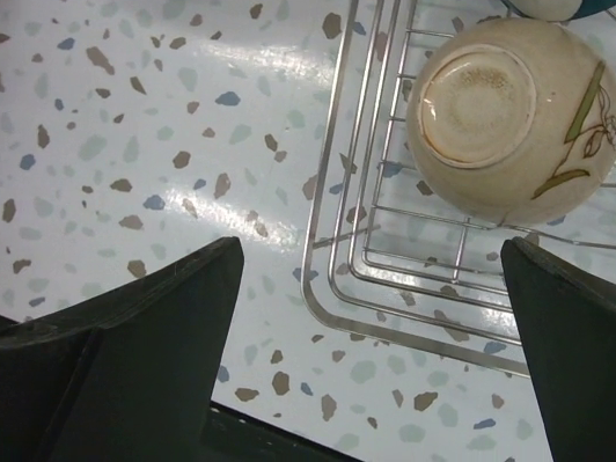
### Estimate the distance from the camera to the rack @ (402, 270). Tell me briefly.
Depth: 33.4 cm.

### The beige bowl @ (515, 119) — how wide is it in reality? Tell me briefly.
I'd estimate 10.4 cm.

### Say the depth of the beige bowl @ (515, 119). Tell me briefly.
Close to 20.3 cm.

### Give an estimate of the distance between the beige bowl @ (515, 119) and the rack @ (402, 270). Tell me briefly.
It's about 16.4 cm.

